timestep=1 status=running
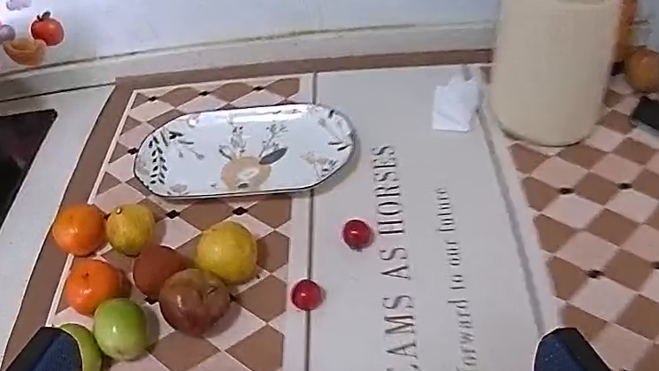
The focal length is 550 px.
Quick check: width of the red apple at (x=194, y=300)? 0.063 m
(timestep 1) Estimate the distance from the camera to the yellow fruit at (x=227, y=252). 0.539 m
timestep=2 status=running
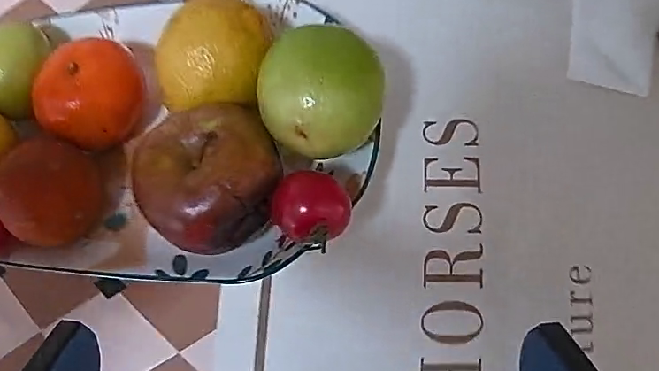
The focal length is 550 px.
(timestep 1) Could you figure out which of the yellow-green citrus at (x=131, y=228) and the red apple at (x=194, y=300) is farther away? The yellow-green citrus
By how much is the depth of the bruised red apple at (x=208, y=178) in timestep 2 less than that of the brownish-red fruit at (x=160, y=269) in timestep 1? 0.323 m
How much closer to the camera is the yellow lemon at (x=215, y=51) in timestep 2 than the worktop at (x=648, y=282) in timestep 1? 0.259 m
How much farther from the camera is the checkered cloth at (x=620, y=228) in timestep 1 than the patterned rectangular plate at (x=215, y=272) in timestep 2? 0.316 m
